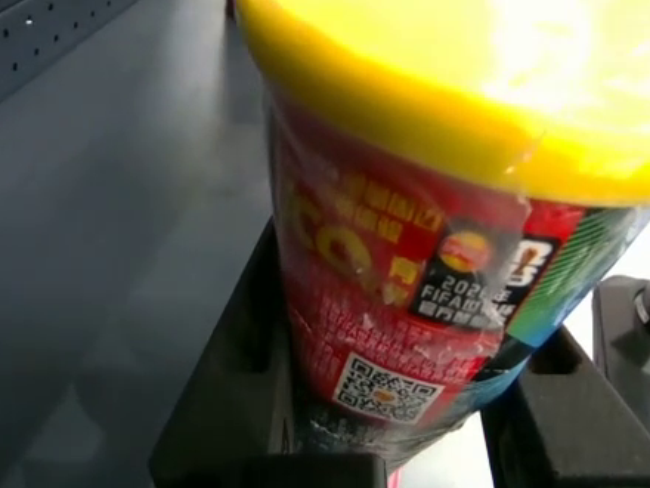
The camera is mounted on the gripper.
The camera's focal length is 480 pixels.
- camera-to-pixel x=148, y=290 distance: 0.252 meters
- sensor-to-pixel x=178, y=305 distance: 0.249 meters
- pixel x=6, y=19 distance to camera: 0.335 meters
